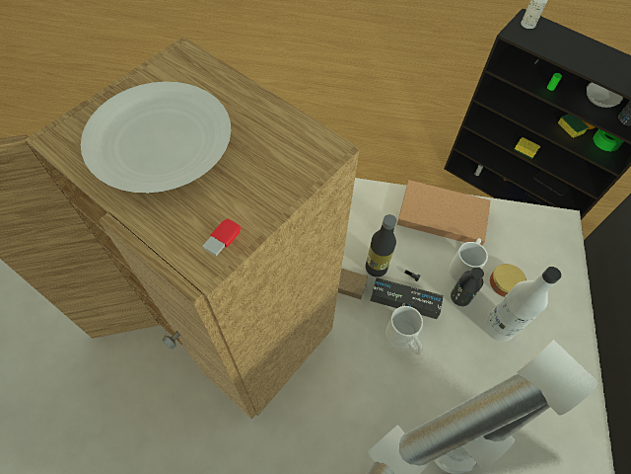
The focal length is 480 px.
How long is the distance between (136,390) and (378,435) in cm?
55.8

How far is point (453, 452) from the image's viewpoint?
0.977 meters

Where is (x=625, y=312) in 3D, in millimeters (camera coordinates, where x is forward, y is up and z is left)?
(1244, -195, -801)

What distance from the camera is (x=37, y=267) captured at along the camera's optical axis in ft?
2.805

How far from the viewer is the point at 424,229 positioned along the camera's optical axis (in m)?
1.329

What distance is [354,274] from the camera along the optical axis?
4.059 feet

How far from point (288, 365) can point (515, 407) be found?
455 millimetres

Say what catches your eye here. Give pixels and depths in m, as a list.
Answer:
- box (406, 297): 1.195 m
- bottle (382, 248): 1.141 m
- can (506, 278): 1.232 m
- plate (156, 136): 0.616 m

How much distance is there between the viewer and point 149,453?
1038 millimetres

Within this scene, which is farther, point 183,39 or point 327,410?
point 327,410

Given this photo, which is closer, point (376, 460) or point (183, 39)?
point (183, 39)

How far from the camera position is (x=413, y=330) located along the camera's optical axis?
46.80 inches

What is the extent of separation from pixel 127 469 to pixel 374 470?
526 millimetres

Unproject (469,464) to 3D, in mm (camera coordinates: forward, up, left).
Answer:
(1009, -477, -324)

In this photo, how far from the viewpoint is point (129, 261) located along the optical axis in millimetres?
619

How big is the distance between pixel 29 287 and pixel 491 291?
3.900 ft

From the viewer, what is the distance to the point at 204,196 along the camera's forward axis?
0.576 metres
